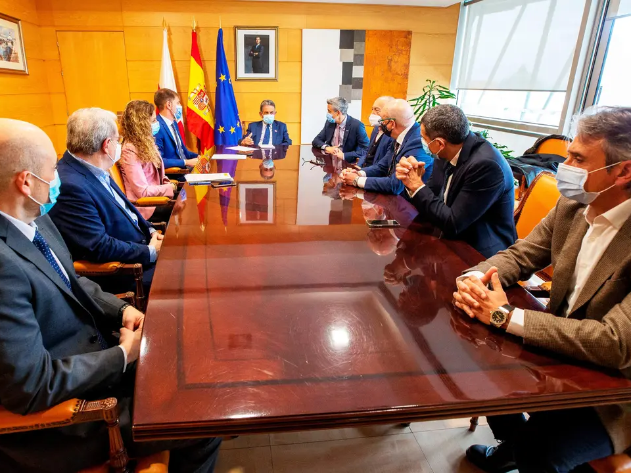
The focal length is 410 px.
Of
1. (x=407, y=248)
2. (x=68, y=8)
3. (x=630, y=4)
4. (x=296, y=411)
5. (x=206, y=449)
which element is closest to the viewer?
(x=296, y=411)

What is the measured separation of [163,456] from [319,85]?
17.9ft

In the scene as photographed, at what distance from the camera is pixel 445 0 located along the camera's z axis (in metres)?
5.31

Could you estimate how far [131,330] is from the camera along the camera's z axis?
1.32 meters

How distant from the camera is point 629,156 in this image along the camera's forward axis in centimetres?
109

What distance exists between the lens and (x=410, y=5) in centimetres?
567

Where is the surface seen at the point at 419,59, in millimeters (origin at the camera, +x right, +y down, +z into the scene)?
(1502, -2560, 5954)

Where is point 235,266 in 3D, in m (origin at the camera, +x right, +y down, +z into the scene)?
(-0.28, 0.10, 1.41)

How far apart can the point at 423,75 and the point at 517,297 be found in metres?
5.47

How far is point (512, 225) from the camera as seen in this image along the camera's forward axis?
6.35ft

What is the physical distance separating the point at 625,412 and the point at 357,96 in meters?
5.43

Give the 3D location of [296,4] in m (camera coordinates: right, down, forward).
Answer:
(-0.25, -3.07, 5.39)

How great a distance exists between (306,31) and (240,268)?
500 centimetres

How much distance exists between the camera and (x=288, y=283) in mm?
1298

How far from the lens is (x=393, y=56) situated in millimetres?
5813

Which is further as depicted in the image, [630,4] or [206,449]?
[630,4]

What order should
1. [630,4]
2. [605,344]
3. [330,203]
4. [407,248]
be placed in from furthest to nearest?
1. [630,4]
2. [330,203]
3. [407,248]
4. [605,344]

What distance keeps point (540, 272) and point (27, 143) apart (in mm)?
2193

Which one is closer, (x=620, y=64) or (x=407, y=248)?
(x=407, y=248)

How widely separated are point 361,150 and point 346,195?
1.94 meters

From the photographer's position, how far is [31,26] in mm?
4808

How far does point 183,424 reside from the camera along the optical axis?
0.77 m
